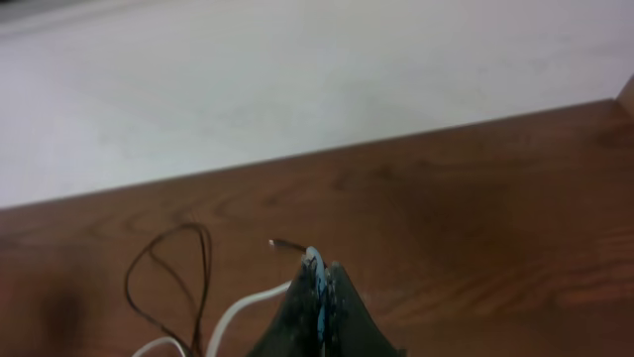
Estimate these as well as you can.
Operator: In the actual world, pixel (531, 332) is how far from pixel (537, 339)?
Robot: About 9 millimeters.
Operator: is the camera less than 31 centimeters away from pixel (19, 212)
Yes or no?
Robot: No.
